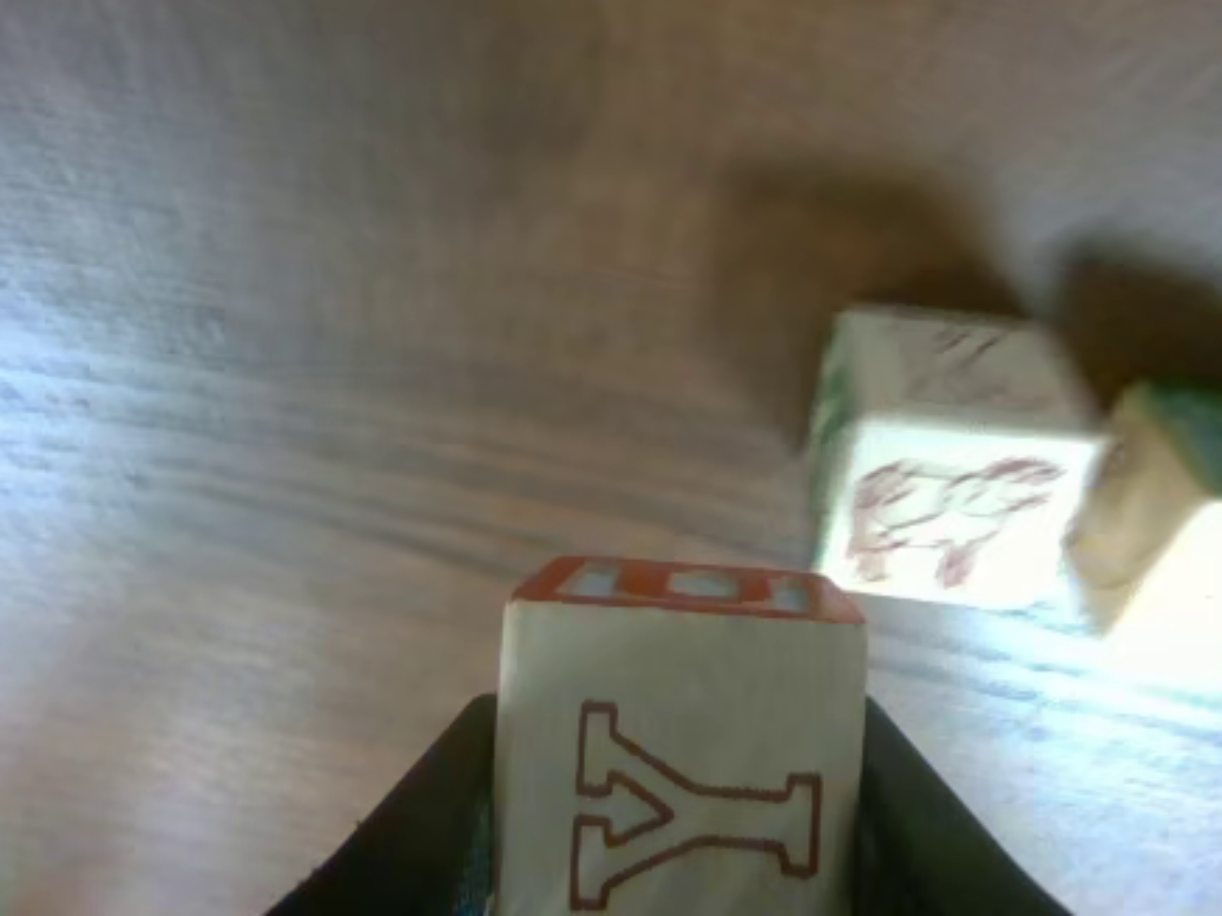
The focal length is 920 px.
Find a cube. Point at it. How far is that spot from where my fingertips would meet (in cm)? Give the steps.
Where the fingertips would meet: at (664, 742), depth ≈ 9.5 cm
Cube: at (684, 667), depth ≈ 7.9 cm
Ahead = object depth - fingertip depth = 7.9 - 9.5 = -1.6 cm
Right of the fingertips ≈ 0.2 cm
Down from the fingertips ≈ -1.2 cm
Total distance = sqrt(ahead^2 + right^2 + down^2) = sqrt((-1.6)^2 + 0.2^2 + (-1.2)^2) = 2.0 cm
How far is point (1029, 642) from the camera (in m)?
0.169
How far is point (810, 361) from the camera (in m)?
0.141
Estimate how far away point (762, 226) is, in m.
0.131
